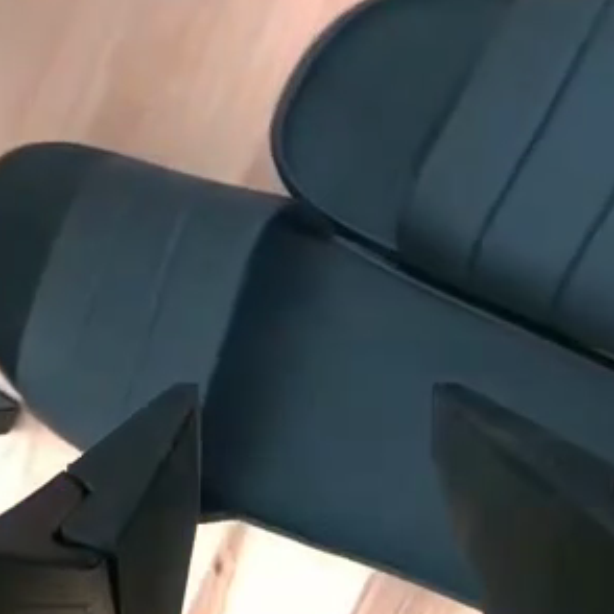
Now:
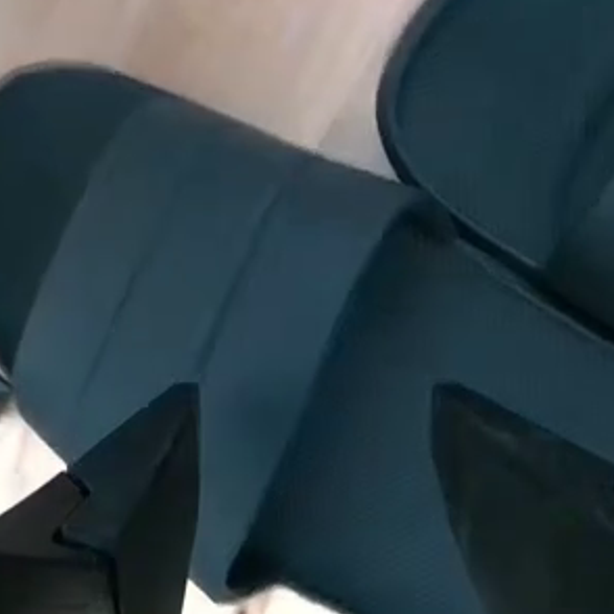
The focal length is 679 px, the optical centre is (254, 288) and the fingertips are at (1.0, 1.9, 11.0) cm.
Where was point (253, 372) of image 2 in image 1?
[183, 344]
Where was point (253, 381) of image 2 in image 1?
[184, 350]
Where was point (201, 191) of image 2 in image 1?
[141, 218]
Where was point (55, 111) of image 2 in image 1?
[35, 177]
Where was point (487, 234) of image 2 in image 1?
[357, 229]
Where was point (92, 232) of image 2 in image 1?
[67, 260]
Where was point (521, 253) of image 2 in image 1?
[383, 240]
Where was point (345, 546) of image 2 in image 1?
[288, 484]
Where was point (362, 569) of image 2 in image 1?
[300, 498]
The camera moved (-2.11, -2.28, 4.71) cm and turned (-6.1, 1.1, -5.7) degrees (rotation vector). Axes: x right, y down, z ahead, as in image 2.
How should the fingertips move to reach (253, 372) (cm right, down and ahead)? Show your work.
Match in image 1: (183, 344)
Lens distortion: small
Without the rotation = (183, 344) rotated by (6.1, -1.1, 5.7) degrees = (168, 264)
Disparity in y = 264 − 372 = -108 px
Pixels from centre = 264 − 288 = -24 px
Depth = (focal length × move down − pixels from centre × move ahead) ÷ disparity = (679 × (-2.28) − (-24) × 4.71) ÷ (-108) = (-1548.12 − (-113.04)) ÷ (-108) = -1435.08 ÷ (-108) = 13.3 cm
Right of the camera = (x − centre x) × depth ÷ focal length = (253 − 254) × 13.3 ÷ 679 = 0.0 cm
Down from the camera = (y − centre y) × depth ÷ focal length = (372 − 288) × 13.3 ÷ 679 = 1.6 cm
From the fingertips = (right, down, depth) − fingertips = (0.0, 1.6, 13.3) − (1.0, 1.9, 11.0) = (-1.0, -0.3, 2.3) cm
Between the fingers? no
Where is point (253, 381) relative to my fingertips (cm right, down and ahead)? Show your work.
Match in image 1: (184, 350)
Lens distortion: small
Without the rotation = (184, 350) rotated by (6.1, -1.1, 5.7) degrees = (169, 270)
Disparity in y = 270 − 381 = -111 px
Pixels from centre = 270 − 288 = -18 px
Depth = (focal length × move down − pixels from centre × move ahead) ÷ disparity = (679 × (-2.28) − (-18) × 4.71) ÷ (-111) = (-1548.12 − (-84.78)) ÷ (-111) = -1463.34 ÷ (-111) = 13.2 cm
Right of the camera = (x − centre x) × depth ÷ focal length = (253 − 254) × 13.2 ÷ 679 = 0.0 cm
Down from the camera = (y − centre y) × depth ÷ focal length = (381 − 288) × 13.2 ÷ 679 = 1.8 cm
From the fingertips = (right, down, depth) − fingertips = (0.0, 1.8, 13.2) − (1.0, 1.9, 11.0) = (-1.0, -0.1, 2.2) cm
Between the fingers? no
